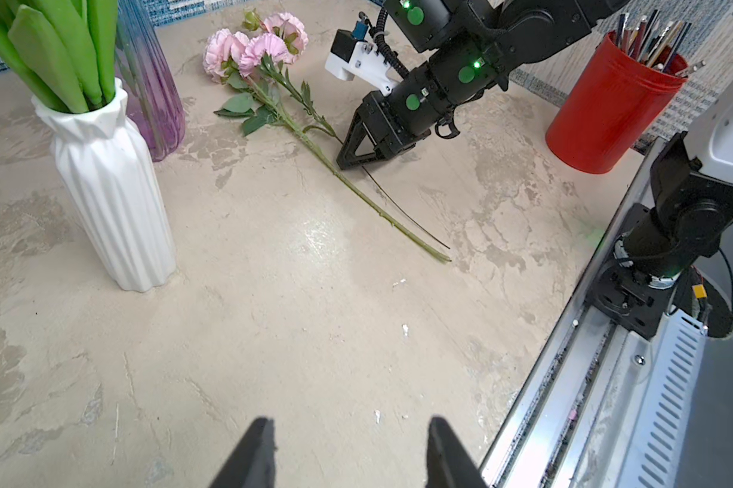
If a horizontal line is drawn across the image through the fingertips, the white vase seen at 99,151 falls above it.
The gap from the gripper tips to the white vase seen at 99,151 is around 250 mm.
